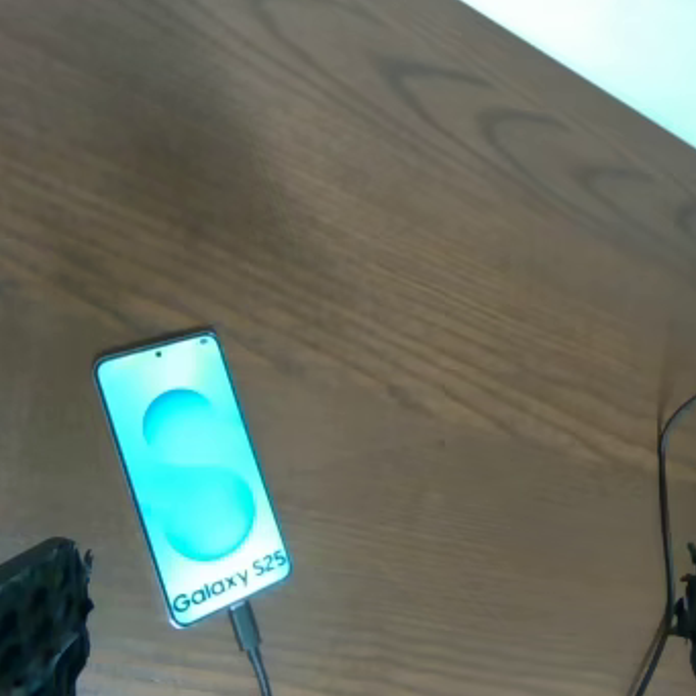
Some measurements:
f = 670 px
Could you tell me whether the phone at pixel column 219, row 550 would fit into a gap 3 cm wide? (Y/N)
N
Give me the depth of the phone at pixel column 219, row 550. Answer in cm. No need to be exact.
35 cm
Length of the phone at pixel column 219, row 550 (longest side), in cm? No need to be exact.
15 cm
